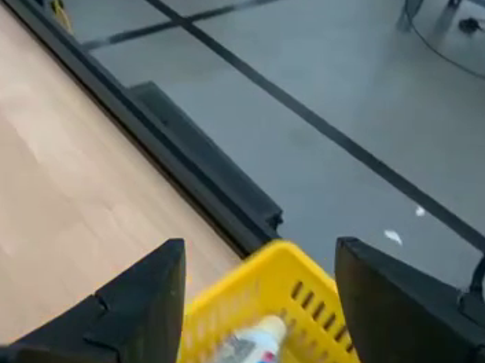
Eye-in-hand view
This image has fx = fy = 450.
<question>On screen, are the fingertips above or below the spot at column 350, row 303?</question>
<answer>above</answer>
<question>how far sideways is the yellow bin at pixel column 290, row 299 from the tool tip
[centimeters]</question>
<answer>2.5 cm right</answer>
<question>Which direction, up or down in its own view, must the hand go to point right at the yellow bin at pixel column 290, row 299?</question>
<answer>down</answer>
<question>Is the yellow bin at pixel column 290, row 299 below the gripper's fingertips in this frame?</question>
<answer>yes</answer>
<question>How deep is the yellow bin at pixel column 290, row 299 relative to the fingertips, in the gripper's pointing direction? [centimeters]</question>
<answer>approximately 8.7 cm</answer>
